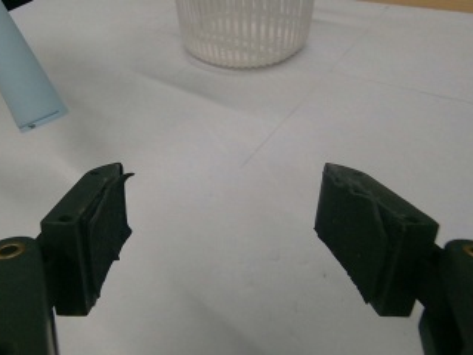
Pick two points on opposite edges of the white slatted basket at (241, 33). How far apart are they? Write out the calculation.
Real size ≈ 11.5 cm
Opposite edges: (182, 34), (308, 34)
Apparent size = 308 − 182 = 126 px
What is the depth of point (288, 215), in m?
0.18
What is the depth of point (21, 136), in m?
0.27
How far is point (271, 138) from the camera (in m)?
0.23
